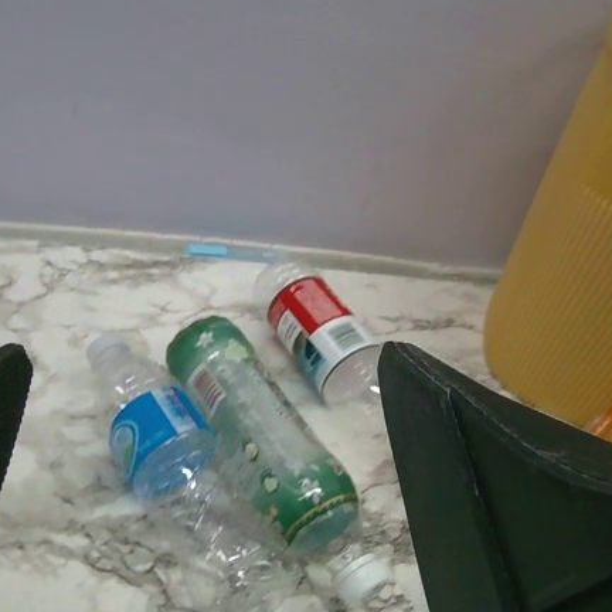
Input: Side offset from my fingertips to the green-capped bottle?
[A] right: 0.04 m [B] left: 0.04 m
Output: A
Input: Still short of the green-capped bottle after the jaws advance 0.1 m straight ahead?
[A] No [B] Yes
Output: A
